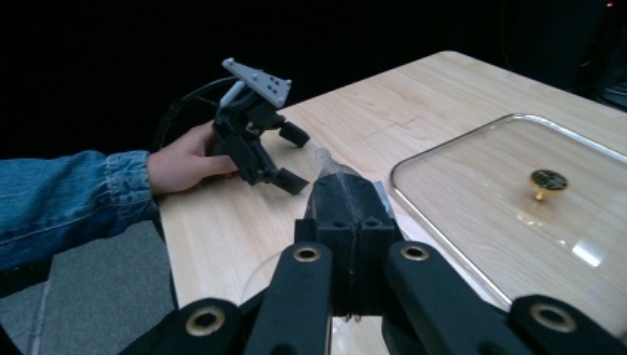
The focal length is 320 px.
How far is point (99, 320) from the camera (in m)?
1.053
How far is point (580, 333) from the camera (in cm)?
5.0
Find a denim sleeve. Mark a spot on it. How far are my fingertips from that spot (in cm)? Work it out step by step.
Where the fingertips would meet: pixel (338, 196), depth ≈ 11.2 cm
Denim sleeve: pixel (74, 197), depth ≈ 35.1 cm
Forward = object depth - fingertip depth = 35.1 - 11.2 = 23.9 cm
Right of the fingertips ≈ -27.1 cm
Down from the fingertips ≈ 1.6 cm
Straight-line distance = √(forward² + right² + down²) = √(23.9² + (-27.1)² + 1.6²) = 36.2 cm
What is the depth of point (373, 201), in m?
0.093
